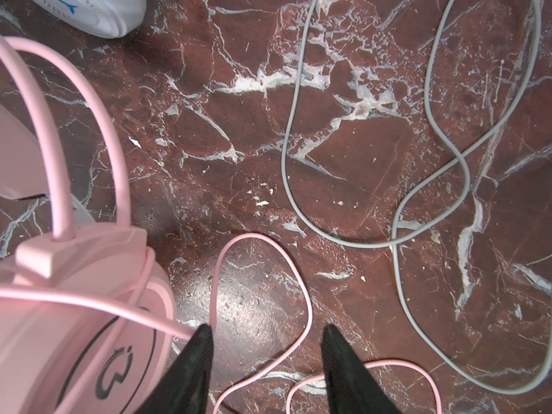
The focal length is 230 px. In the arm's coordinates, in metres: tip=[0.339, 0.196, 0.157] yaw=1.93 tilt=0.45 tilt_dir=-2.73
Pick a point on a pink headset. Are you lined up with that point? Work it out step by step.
Pink headset: at (35, 339)
Spot straight below the gripper: (267, 253)
Gap right in the picture ≈ -0.071 m
Gap up in the picture ≈ 0.011 m, after correcting for the viewing angle (in raw pixels, the point is below the landing spot)
Picture right, in the arm's axes = (cos(yaw), sin(yaw)) = (cos(1.93), sin(1.93)) = (-0.352, 0.936)
Picture up, in the arm's axes = (-sin(yaw), cos(yaw)) = (-0.936, -0.352)
Move = gap right × picture right + gap up × picture up = -0.071 × (-0.352, 0.936) + 0.011 × (-0.936, -0.352) = (0.015, -0.070) m
New position = tip + move = (0.339, 0.196) + (0.015, -0.070) = (0.354, 0.126) m
Length of the move = √(0.015² + (-0.070)²) = 0.072 m
Lined up (within 0.02 m)? 0.072 ≥ 0.02, so no
